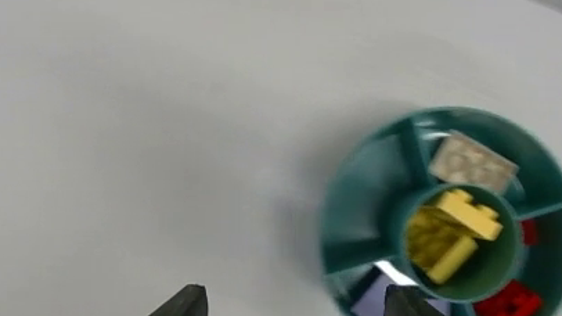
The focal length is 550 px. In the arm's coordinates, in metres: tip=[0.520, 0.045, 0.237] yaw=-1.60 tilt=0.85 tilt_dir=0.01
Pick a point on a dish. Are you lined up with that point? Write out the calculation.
Dish: pixel (357, 191)
Spot straight below the gripper: (311, 246)
Offset right in the image ≈ 0.032 m
Offset up in the image ≈ 0.039 m
Image right, in the arm's axes = (cos(yaw), sin(yaw)) = (cos(-1.60), sin(-1.60)) = (-0.029, -1.000)
Image up, in the arm's axes = (-sin(yaw), cos(yaw)) = (1.000, -0.029)
Move = offset right · image right + offset up · image up = 0.032 · (-0.029, -1.000) + 0.039 · (1.000, -0.029) = (0.038, -0.033) m
New position = tip + move = (0.520, 0.045) + (0.038, -0.033) = (0.558, 0.012) m
Distance to move = √(0.038² + (-0.033)²) = 0.050 m
Lined up (within 0.02 m)? 0.050 ≥ 0.02, so no
